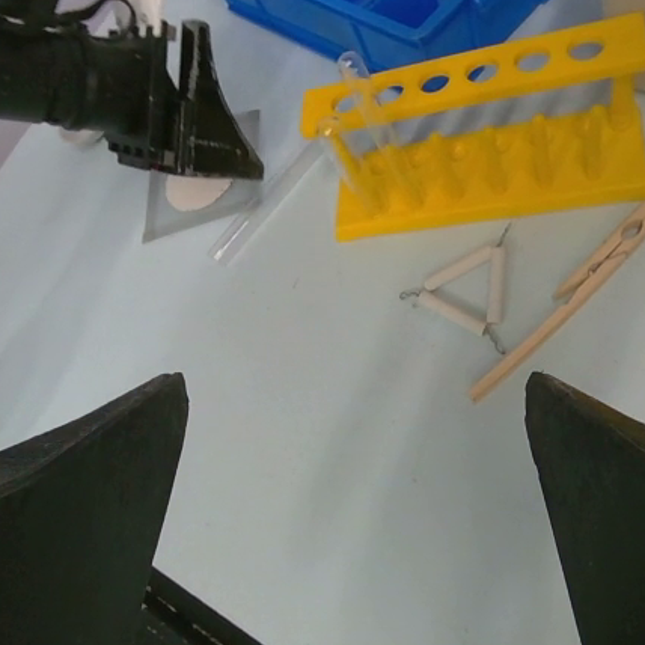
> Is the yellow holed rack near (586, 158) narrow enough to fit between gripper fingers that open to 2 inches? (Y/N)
N.
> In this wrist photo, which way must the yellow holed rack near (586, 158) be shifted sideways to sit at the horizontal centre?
Left.
